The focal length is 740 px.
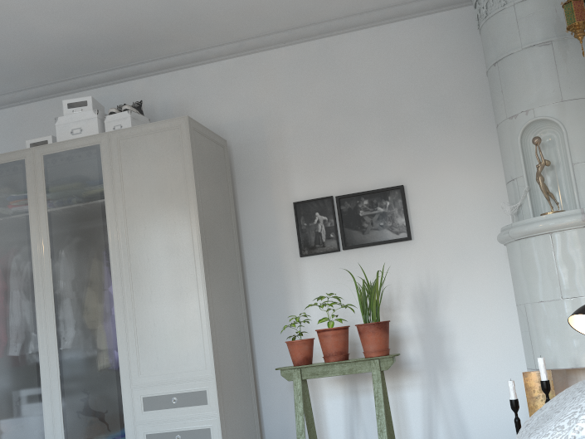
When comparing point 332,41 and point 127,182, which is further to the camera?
point 332,41

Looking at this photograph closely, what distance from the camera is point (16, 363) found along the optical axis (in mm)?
6787

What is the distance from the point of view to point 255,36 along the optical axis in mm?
4643

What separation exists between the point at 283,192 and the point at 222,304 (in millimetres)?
881

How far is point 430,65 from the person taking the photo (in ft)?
14.5

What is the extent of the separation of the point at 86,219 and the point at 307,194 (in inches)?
127

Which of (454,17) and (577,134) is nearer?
(577,134)

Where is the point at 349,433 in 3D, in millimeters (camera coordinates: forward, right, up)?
(4296, 335, -1254)

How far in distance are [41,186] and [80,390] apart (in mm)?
2944

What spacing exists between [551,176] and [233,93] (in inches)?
82.4

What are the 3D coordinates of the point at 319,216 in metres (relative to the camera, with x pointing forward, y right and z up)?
(4.49, 0.17, 0.02)

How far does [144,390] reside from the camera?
152 inches

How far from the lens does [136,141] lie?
4.06 m

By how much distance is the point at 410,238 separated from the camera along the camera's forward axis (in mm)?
4310

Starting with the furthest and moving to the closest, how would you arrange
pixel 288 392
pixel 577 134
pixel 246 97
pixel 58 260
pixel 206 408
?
1. pixel 58 260
2. pixel 246 97
3. pixel 288 392
4. pixel 206 408
5. pixel 577 134

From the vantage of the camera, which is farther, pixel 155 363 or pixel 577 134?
pixel 155 363

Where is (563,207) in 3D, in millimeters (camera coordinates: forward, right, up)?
(3564, 1319, 60)

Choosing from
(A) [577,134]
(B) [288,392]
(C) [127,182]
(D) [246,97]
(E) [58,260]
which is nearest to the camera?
(A) [577,134]

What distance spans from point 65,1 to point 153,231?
1298 mm

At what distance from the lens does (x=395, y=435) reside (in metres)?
4.23

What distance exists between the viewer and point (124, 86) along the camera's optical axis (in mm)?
4959

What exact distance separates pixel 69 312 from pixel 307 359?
3383 millimetres

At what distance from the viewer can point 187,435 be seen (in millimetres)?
3781
